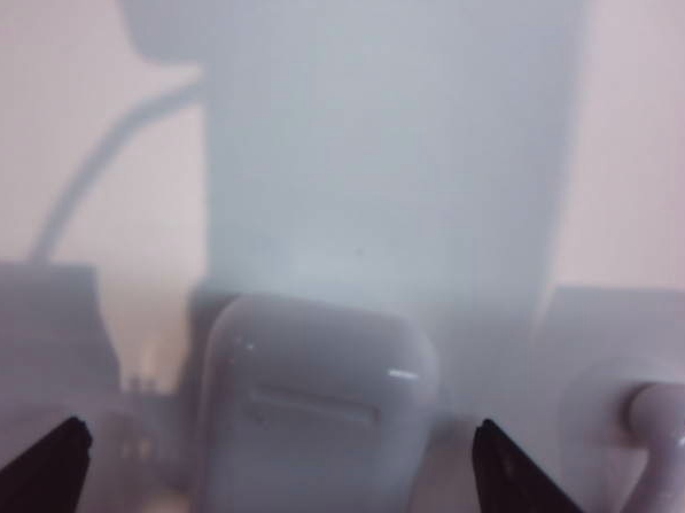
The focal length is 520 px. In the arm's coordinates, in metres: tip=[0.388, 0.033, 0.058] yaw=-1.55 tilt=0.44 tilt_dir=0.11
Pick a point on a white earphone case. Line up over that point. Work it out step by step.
White earphone case: at (317, 422)
Spot straight below the gripper: (283, 438)
Offset right in the picture ≈ 0.006 m
Offset up in the picture ≈ 0.005 m
Picture right, in the arm's axes = (cos(yaw), sin(yaw)) = (cos(-1.55), sin(-1.55)) = (0.021, -1.000)
Picture up, in the arm's axes = (-sin(yaw), cos(yaw)) = (1.000, 0.021)
Move = offset right × picture right + offset up × picture up = 0.006 × (0.021, -1.000) + 0.005 × (1.000, 0.021) = (0.005, -0.006) m
New position = tip + move = (0.388, 0.033) + (0.005, -0.006) = (0.393, 0.027) m
Distance to move = √(0.005² + (-0.006)²) = 0.008 m
Lined up already (within 0.02 m)? 0.008 < 0.02, so yes
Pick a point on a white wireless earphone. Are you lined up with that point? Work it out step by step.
White wireless earphone: at (659, 427)
Spot straight below the gripper: (283, 438)
Offset right in the picture ≈ 0.073 m
Offset up in the picture ≈ -0.001 m
Picture right, in the arm's axes = (cos(yaw), sin(yaw)) = (cos(-1.55), sin(-1.55)) = (0.021, -1.000)
Picture up, in the arm's axes = (-sin(yaw), cos(yaw)) = (1.000, 0.021)
Move = offset right × picture right + offset up × picture up = 0.073 × (0.021, -1.000) + (-0.001) × (1.000, 0.021) = (0.001, -0.073) m
New position = tip + move = (0.388, 0.033) + (0.001, -0.073) = (0.389, -0.040) m
Distance to move = √(0.001² + (-0.073)²) = 0.073 m
Lined up (within 0.02 m)? 0.073 ≥ 0.02, so no
